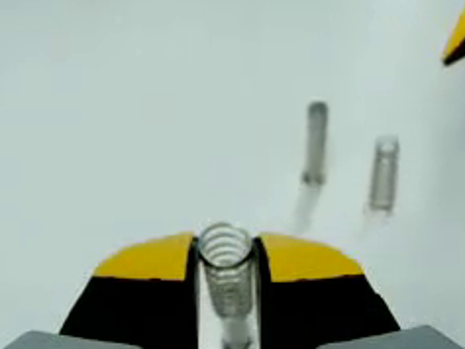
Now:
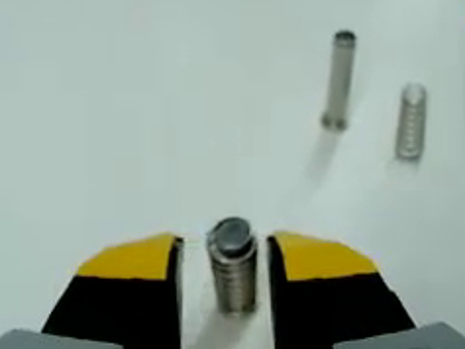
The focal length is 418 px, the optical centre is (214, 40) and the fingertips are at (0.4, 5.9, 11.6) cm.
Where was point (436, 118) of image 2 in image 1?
[408, 164]
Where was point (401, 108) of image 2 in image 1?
[375, 160]
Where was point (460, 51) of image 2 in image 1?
[430, 90]
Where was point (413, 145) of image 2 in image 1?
[387, 195]
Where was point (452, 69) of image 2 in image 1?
[422, 109]
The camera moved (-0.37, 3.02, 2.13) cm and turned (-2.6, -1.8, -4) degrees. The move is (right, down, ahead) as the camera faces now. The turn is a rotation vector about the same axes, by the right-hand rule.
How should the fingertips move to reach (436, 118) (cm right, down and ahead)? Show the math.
In image 1: (408, 164)
Lens distortion: too large to triangulate
Depth ≈ 22.2 cm
Right of the camera ≈ 13.3 cm
Down from the camera ≈ 4.7 cm
Offset = (right, down, depth) - fingertips = (13.3, 4.7, 22.2) - (0.4, 5.9, 11.6) = (12.9, -1.2, 10.6) cm
Between the fingers? no
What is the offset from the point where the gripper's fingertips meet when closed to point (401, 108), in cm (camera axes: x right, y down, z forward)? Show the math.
In image 1: (375, 160)
Lens distortion: too large to triangulate
Depth ≈ 22.4 cm
Right of the camera ≈ 10.9 cm
Down from the camera ≈ 4.0 cm
Offset = (right, down, depth) - fingertips = (10.9, 4.0, 22.4) - (0.4, 5.9, 11.6) = (10.5, -1.9, 10.8) cm
Between the fingers? no
